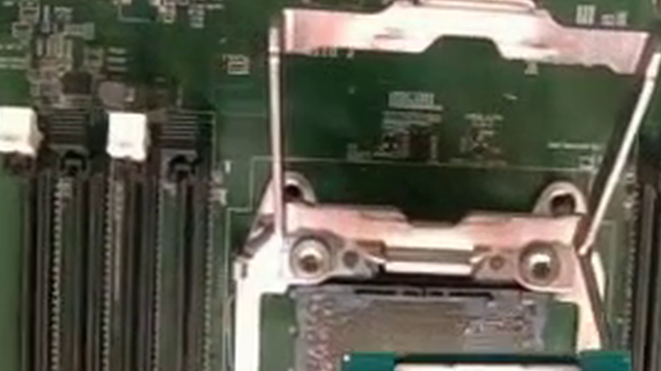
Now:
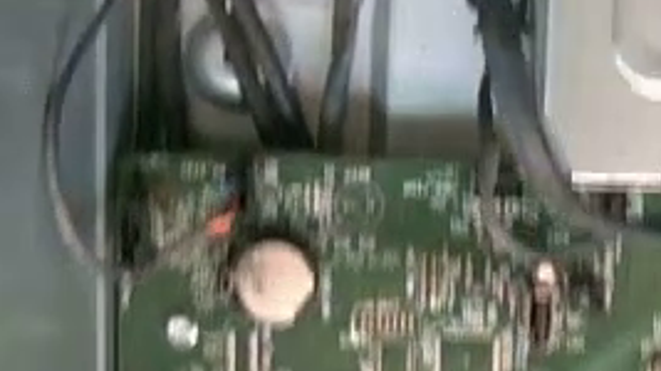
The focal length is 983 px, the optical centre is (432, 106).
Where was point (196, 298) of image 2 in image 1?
out of view
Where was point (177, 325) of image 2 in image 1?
out of view
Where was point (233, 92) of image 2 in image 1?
out of view
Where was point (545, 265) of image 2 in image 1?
out of view
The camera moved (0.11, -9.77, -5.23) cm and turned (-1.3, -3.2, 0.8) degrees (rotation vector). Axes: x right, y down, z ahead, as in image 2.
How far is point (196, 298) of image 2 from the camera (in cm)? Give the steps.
In image 1: out of view, so can't triangulate
Estimated depth ≈ 25.1 cm
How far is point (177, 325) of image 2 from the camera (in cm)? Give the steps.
In image 1: out of view, so can't triangulate
Estimated depth ≈ 24.9 cm
